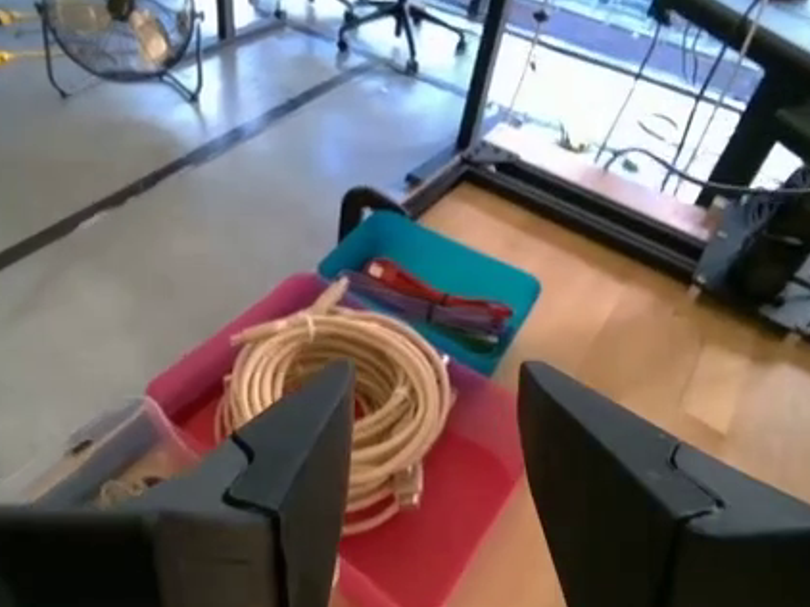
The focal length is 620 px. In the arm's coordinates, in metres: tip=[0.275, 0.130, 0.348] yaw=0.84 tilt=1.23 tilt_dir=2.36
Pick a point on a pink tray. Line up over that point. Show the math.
Pink tray: at (405, 559)
Where the gripper would land: below the image
Gap right in the image ≈ 0.058 m
Gap up in the image ≈ 0.139 m
Image right, in the arm's axes = (cos(yaw), sin(yaw)) = (cos(0.84), sin(0.84)) = (0.667, 0.745)
Image up, in the arm's axes = (-sin(yaw), cos(yaw)) = (-0.745, 0.667)
Move = gap right * image right + gap up * image up = 0.058 * (0.667, 0.745) + 0.139 * (-0.745, 0.667) = (-0.065, 0.136) m
Target = tip + move = (0.275, 0.130) + (-0.065, 0.136) = (0.210, 0.266) m
Distance to move = sqrt((-0.065)^2 + 0.136^2) = 0.151 m
Lined up before the move (within 0.02 m)? 0.151 >= 0.02, so no
